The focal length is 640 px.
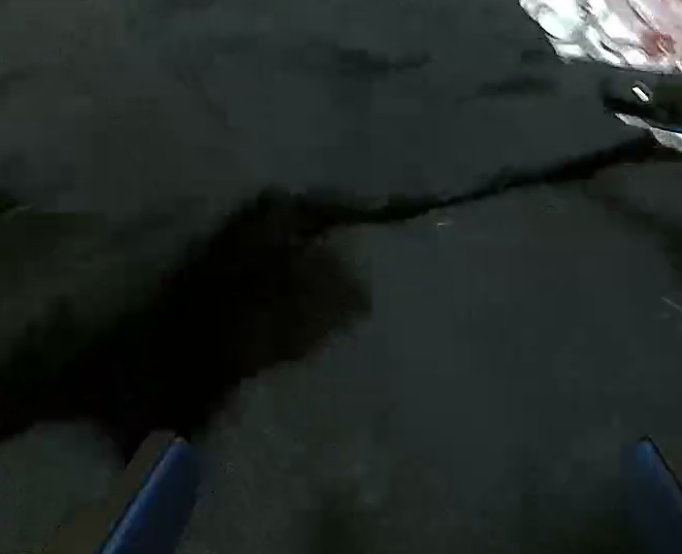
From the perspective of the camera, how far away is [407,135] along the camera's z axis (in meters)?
0.295

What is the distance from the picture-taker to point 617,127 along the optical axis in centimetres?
31.2

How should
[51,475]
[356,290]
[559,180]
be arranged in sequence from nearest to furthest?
[51,475]
[356,290]
[559,180]

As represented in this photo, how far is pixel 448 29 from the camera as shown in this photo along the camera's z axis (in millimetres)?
366

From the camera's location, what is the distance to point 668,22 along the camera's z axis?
48.6 centimetres

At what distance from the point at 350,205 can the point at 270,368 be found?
85mm

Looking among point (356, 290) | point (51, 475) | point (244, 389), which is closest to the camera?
point (51, 475)

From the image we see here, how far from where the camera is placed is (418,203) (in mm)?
269

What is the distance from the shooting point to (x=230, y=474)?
0.593 feet

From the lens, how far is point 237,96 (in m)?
0.306

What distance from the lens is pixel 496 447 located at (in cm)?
19.1

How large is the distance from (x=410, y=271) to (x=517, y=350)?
51mm

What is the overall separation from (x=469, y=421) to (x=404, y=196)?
0.108 m

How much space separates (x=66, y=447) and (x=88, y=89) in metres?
0.137

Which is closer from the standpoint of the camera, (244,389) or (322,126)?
(244,389)

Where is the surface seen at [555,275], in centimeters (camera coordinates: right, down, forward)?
(8.5, 0.0, 24.1)

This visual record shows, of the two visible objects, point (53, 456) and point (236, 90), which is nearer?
point (53, 456)

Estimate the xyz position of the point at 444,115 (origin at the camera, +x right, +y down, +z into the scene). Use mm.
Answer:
(51, -81, 307)

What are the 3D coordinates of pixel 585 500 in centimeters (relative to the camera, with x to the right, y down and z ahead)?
(7.3, 6.9, 17.4)

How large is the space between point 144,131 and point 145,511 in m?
0.167

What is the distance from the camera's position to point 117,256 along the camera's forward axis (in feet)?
0.679

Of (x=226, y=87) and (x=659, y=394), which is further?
(x=226, y=87)

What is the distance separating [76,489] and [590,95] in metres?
0.318
